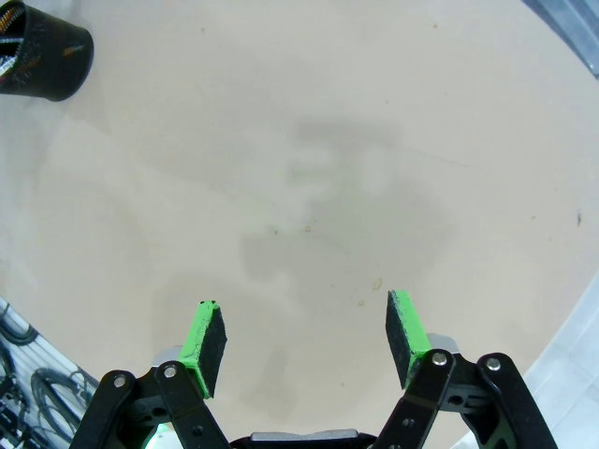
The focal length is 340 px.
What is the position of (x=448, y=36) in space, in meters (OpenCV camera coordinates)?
(0.129, -0.168, 0.240)

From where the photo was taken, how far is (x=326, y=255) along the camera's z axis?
287 mm

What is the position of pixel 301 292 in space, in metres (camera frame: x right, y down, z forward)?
(0.001, 0.054, 0.294)

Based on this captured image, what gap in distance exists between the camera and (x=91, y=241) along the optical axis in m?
0.290

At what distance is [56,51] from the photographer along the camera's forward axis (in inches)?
7.95

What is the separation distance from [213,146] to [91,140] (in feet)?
0.414

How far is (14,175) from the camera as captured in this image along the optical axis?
278 mm

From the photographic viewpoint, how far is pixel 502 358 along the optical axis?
8.7 centimetres

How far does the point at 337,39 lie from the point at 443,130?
4.57 inches

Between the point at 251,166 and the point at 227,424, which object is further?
the point at 227,424

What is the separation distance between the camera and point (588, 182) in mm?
262

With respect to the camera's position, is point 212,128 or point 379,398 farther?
point 379,398

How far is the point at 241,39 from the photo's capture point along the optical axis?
0.816ft

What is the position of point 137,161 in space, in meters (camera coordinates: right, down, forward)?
(-0.145, -0.062, 0.273)

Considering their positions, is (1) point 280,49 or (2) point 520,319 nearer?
(1) point 280,49

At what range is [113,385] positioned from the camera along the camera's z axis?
84 mm

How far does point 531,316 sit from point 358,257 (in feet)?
0.688

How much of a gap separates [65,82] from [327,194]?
0.263m

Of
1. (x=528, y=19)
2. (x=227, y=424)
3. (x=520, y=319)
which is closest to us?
(x=528, y=19)

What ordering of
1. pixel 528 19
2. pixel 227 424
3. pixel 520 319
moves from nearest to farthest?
pixel 528 19 < pixel 520 319 < pixel 227 424

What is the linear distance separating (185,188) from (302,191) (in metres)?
0.100

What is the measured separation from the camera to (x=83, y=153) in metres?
0.272

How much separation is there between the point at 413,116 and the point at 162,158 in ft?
0.705
